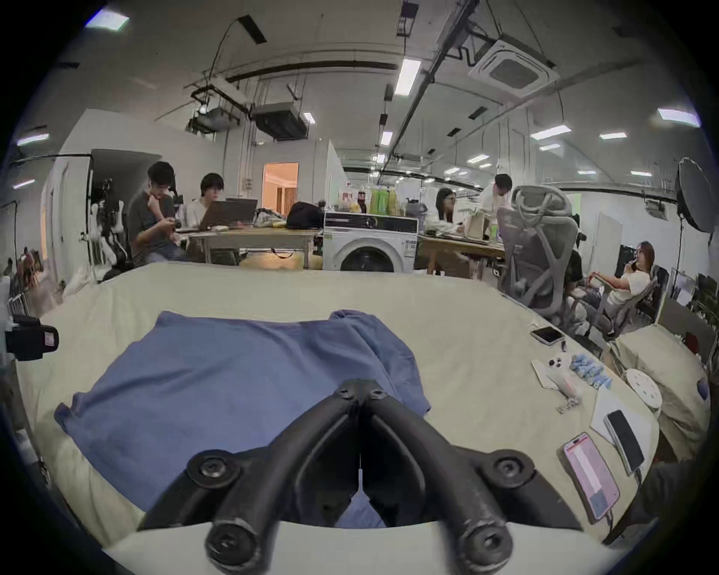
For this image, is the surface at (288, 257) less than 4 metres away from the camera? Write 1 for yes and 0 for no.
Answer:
1
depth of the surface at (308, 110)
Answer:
5.34 metres
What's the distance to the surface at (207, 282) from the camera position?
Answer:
0.71 metres
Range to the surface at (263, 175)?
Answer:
5.32 metres
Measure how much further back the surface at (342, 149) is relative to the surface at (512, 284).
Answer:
5.72 metres
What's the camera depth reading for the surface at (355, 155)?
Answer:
6.91 metres
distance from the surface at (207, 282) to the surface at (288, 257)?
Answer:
1.02 metres
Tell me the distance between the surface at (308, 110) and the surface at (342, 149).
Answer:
1.96 metres
